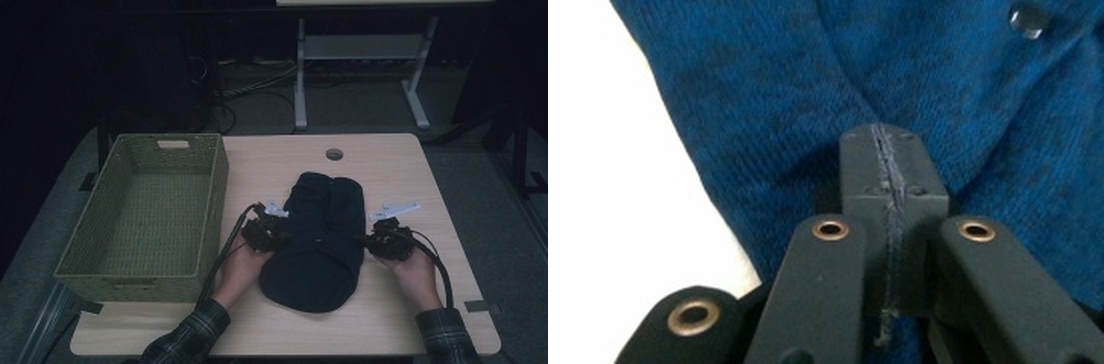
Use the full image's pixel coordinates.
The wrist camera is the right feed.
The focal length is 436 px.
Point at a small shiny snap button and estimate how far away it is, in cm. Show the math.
Pixel: (1028, 19)
Opposite edges: (1011, 9), (1042, 29)
Span in the image = sqrt((1042 - 1011)^2 + (29 - 9)^2) = 37 px
True span: about 1.1 cm
Depth = focal length * true span / span in the image = 436 * 1.1 / 37 = 13.0 cm
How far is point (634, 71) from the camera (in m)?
0.121
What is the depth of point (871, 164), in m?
0.084
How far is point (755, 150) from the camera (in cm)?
9.6
